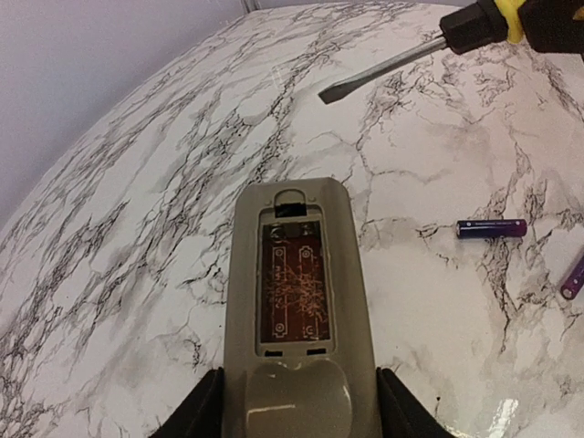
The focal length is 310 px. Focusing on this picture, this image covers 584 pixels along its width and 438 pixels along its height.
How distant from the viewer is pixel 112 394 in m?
0.155

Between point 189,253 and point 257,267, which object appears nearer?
point 257,267

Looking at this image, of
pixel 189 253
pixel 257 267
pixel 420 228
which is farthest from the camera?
pixel 189 253

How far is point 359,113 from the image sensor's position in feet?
0.831

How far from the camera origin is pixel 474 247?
15.5 cm

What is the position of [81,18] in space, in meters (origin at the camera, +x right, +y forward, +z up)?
(-0.400, 0.385, 0.383)

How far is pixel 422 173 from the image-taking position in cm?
19.6

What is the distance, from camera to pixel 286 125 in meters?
0.270

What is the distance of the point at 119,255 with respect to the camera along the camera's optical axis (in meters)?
0.229

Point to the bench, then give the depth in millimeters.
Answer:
[137,228], 243 millimeters

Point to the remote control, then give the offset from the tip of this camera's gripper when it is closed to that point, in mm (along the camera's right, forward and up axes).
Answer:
(297,209), offset (-1, 28, 59)

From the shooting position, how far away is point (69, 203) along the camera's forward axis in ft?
1.041

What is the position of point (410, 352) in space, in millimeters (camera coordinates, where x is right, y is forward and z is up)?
(54, 133, -61)

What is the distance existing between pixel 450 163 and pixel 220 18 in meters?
0.694

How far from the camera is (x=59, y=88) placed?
1.345 ft

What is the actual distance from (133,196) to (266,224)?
21.9cm

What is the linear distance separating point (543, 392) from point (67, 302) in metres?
0.341

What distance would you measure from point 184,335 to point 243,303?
0.318ft

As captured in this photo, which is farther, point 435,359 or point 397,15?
point 397,15
